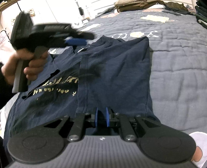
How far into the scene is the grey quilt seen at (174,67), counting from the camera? Around 16.2 centimetres.
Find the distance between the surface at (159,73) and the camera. It's roughly 16.8 centimetres from the lens.
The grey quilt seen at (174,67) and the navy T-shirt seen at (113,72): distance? Roughly 13.7 centimetres in a straight line.
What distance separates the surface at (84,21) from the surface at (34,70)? roughly 183.3 centimetres
